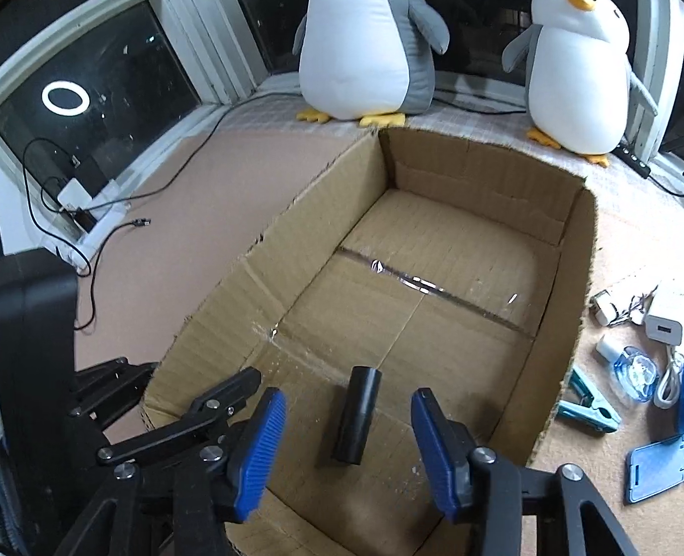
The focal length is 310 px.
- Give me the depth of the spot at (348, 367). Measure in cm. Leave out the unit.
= 17.9
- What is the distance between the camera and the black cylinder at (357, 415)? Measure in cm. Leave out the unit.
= 14.6
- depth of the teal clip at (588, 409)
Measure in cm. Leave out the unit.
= 12.1
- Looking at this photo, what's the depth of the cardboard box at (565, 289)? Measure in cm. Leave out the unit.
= 14.0
